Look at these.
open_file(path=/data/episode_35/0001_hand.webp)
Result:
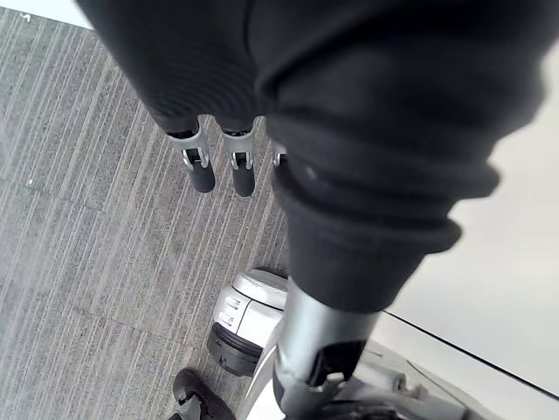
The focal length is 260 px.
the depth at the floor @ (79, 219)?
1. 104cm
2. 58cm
2
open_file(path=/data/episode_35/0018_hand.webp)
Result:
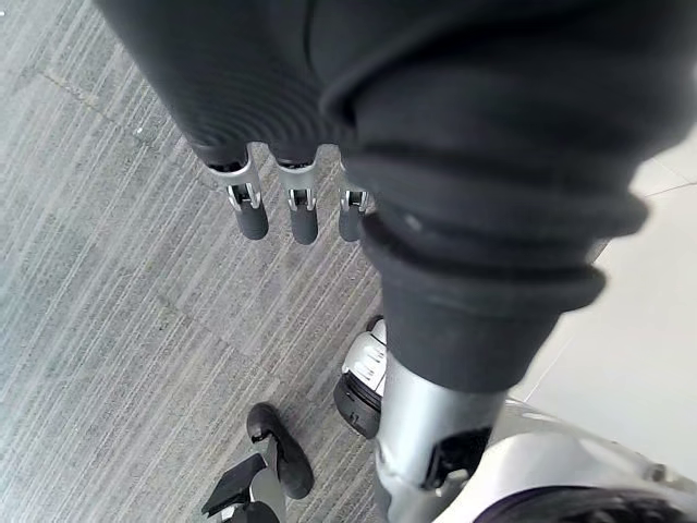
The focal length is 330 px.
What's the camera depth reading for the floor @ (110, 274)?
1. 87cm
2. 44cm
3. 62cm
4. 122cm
3
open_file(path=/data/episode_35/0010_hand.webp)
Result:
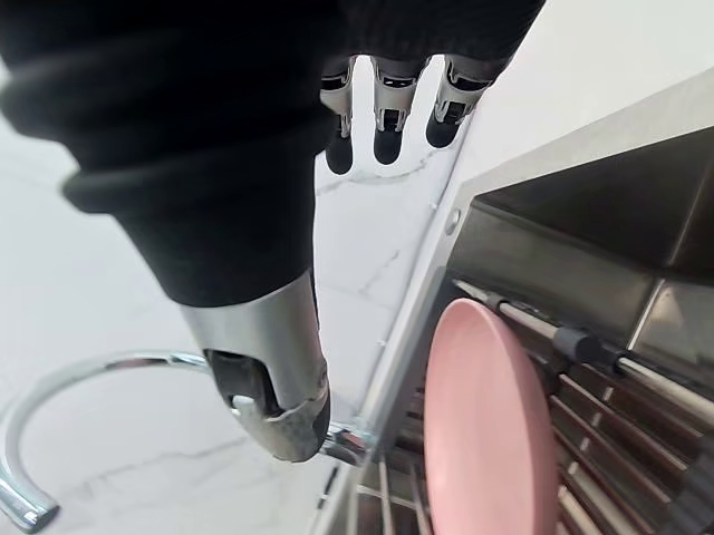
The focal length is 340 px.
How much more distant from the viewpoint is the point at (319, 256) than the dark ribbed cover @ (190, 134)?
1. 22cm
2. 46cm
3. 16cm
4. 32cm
2
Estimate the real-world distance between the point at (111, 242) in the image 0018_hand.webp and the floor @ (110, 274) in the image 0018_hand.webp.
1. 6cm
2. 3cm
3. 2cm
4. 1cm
1
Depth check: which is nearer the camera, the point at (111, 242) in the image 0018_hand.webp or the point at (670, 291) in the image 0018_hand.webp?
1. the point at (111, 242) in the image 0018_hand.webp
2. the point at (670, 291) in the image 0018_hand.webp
2
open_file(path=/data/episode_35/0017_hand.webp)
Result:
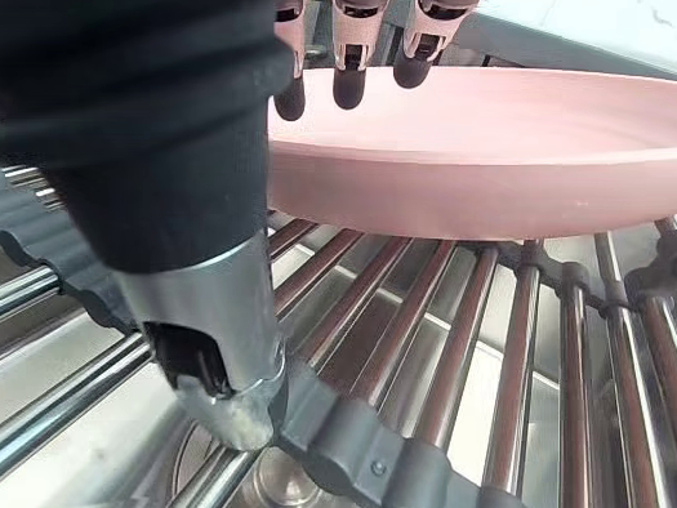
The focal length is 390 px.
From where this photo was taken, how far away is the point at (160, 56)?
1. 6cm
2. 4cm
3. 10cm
2
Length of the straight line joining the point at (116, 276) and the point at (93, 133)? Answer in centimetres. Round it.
2cm
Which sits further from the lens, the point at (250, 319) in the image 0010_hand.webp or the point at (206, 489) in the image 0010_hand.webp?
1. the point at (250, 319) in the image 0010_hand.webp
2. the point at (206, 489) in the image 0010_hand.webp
2
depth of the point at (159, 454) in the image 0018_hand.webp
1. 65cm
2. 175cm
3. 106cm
1
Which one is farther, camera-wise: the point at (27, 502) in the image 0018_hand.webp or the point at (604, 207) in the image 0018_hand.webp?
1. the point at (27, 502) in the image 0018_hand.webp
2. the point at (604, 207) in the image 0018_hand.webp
1
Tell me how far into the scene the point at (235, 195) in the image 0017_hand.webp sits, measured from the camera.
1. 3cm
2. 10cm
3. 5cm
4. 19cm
3
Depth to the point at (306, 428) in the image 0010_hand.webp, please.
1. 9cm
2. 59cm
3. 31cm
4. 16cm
1
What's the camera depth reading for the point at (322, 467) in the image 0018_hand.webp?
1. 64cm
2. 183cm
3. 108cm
1
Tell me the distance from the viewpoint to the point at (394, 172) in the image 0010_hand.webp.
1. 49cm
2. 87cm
1
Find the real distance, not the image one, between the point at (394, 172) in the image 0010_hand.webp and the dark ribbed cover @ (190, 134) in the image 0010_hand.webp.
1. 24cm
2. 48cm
2
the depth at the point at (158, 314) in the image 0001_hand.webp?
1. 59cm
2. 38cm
1
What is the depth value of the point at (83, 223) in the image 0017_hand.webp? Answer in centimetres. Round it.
5cm
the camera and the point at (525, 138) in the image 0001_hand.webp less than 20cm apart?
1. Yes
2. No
2
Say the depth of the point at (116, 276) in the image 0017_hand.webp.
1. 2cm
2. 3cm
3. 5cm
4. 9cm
3
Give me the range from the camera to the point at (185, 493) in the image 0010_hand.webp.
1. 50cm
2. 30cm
1
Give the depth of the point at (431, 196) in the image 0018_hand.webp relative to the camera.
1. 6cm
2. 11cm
1
